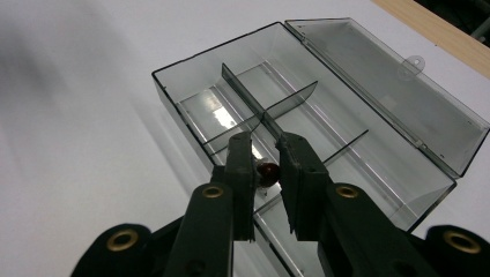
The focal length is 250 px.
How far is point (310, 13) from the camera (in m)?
0.305
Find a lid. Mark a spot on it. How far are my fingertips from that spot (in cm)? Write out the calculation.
Where the fingertips would meet: at (264, 152), depth ≈ 11.2 cm
Lid: at (436, 122), depth ≈ 23.7 cm
Forward = object depth − fingertip depth = 23.7 − 11.2 = 12.5 cm
Right of the fingertips ≈ 17.3 cm
Down from the fingertips ≈ -2.1 cm
Straight-line distance = √(forward² + right² + down²) = √(12.5² + 17.3² + (-2.1)²) = 21.4 cm
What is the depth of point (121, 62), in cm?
24.2
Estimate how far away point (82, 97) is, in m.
0.219
